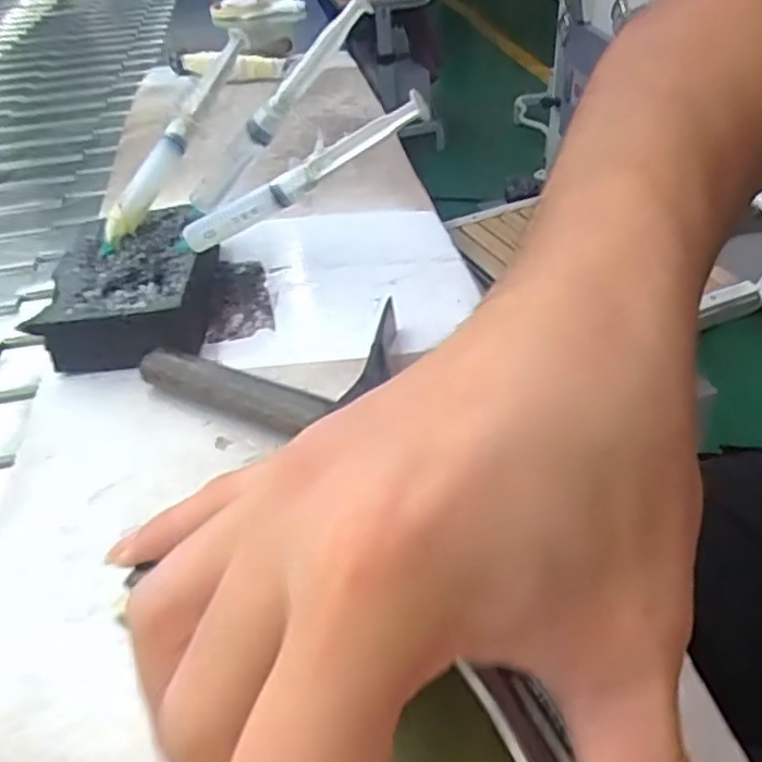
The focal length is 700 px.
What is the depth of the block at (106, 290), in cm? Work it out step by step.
Edges: (19, 324), (209, 324)
Actual size ~ 11.0 cm
Apparent size = 209 - 19 = 190 px
Distance = focal length * actual size / apparent size = 700 * 11.0 / 190 = 40.5 cm
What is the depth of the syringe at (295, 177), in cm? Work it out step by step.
Edges: (183, 248), (426, 104)
Actual size ~ 15.1 cm
Apparent size = sqrt((426 - 183)**2 + (248 - 104)**2) = 282 px
Distance = focal length * actual size / apparent size = 700 * 15.1 / 282 = 37.5 cm
